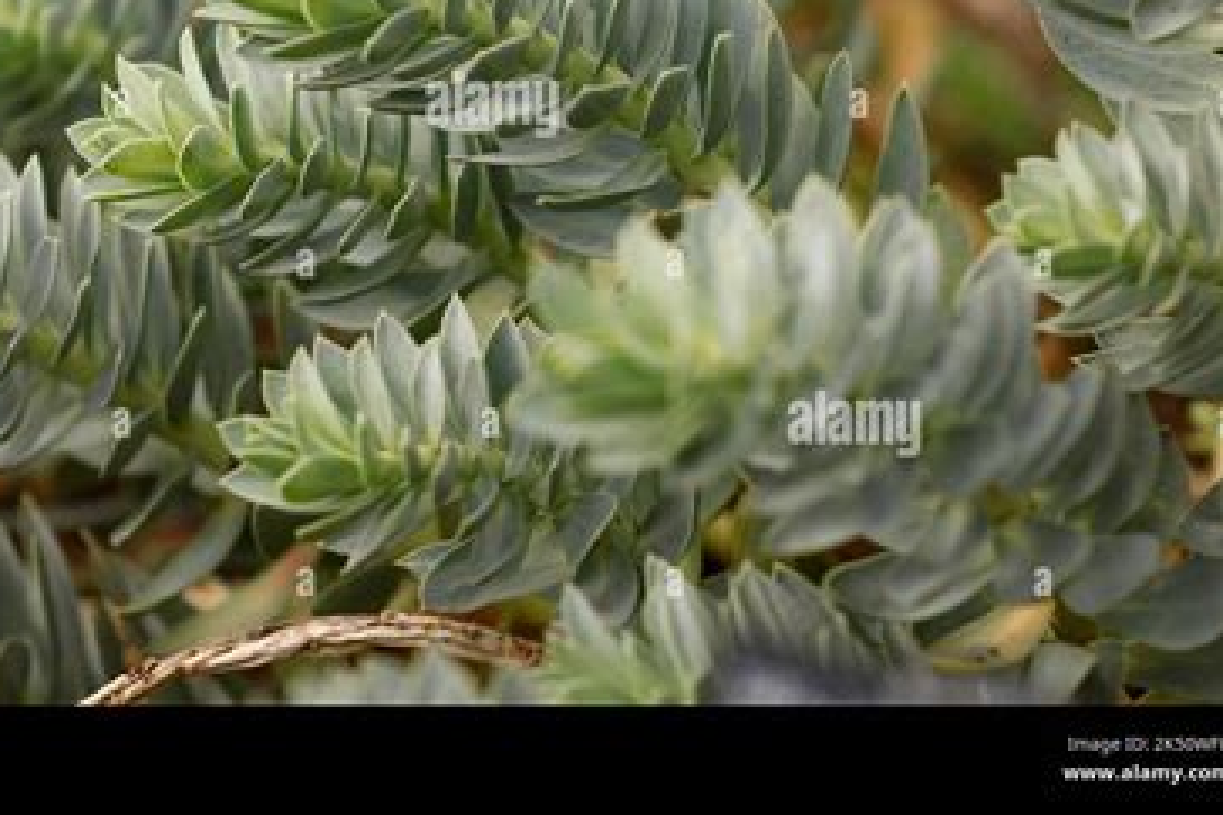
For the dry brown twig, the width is 0.2 in.
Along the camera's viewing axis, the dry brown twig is 19.2 in out.
